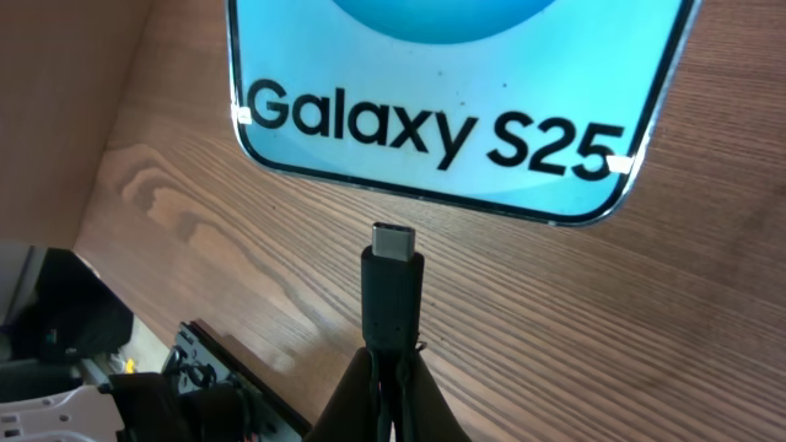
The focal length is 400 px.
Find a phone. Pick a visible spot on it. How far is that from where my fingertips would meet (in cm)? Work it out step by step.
Where the fingertips would meet: at (388, 366), depth ≈ 9.5 cm
Phone: at (473, 103), depth ≈ 6.0 cm
Forward = object depth - fingertip depth = 6.0 - 9.5 = -3.5 cm
Right of the fingertips ≈ 1.3 cm
Down from the fingertips ≈ -5.2 cm
Distance = √(forward² + right² + down²) = √((-3.5)² + 1.3² + (-5.2)²) = 6.4 cm
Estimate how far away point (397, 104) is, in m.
0.06
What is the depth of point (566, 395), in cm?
29.0
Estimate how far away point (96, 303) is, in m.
2.04
